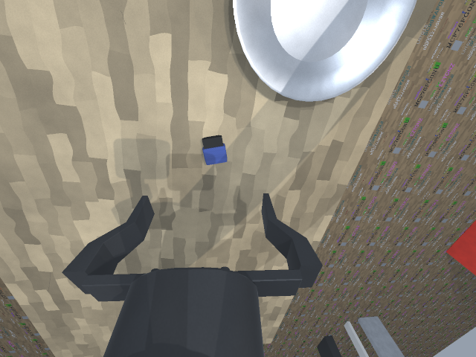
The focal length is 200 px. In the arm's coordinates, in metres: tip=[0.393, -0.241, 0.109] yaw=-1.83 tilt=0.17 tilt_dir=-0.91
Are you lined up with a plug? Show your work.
Plug: pixel (214, 150)
Going straight down, the gripper lands at: (207, 160)
Offset right in the picture ≈ 0.009 m
Offset up in the picture ≈ 0.012 m
Picture right, in the arm's axes = (cos(yaw), sin(yaw)) = (cos(-1.83), sin(-1.83)) = (-0.256, -0.967)
Picture up, in the arm's axes = (-sin(yaw), cos(yaw)) = (0.967, -0.256)
Move = offset right × picture right + offset up × picture up = 0.009 × (-0.256, -0.967) + 0.012 × (0.967, -0.256) = (0.009, -0.012) m
Goal = tip + move = (0.393, -0.241) + (0.009, -0.012) = (0.402, -0.253) m
Length of the move = √(0.009² + (-0.012)²) = 0.015 m
Lined up (within 0.02 m)? 0.015 < 0.02, so yes
